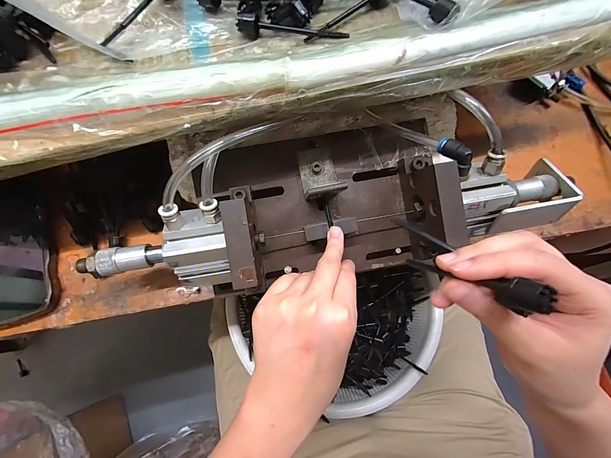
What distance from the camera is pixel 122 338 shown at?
991 millimetres

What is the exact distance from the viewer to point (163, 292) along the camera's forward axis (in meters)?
0.311

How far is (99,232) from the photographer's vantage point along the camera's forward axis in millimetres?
323

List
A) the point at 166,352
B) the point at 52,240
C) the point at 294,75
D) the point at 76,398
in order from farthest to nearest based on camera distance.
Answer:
the point at 166,352 > the point at 76,398 > the point at 52,240 > the point at 294,75

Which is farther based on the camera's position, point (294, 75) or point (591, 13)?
point (591, 13)

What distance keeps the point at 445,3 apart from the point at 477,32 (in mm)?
33

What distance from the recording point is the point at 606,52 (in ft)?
0.821

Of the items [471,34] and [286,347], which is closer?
[286,347]

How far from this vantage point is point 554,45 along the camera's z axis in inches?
8.96

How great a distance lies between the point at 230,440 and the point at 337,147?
266 millimetres

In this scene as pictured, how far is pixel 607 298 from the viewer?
15.1 centimetres

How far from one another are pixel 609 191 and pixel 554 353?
0.325 m

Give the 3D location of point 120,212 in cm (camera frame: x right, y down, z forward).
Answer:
(-20.7, -1.8, 32.0)

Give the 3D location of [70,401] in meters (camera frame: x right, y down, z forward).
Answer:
(-0.728, 0.533, 0.884)

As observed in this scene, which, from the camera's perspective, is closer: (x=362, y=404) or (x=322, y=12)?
(x=322, y=12)

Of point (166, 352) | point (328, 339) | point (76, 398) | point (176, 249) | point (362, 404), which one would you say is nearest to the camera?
point (328, 339)

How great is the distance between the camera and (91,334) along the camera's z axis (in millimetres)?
914

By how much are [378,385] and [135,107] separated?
498 millimetres

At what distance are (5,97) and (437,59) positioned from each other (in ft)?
1.034

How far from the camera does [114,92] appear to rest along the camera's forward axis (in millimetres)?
197

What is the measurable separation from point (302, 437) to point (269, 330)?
7.4 centimetres

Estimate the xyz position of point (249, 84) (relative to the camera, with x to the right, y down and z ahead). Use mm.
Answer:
(-40, -103, 203)

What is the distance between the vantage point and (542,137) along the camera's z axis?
0.368 m
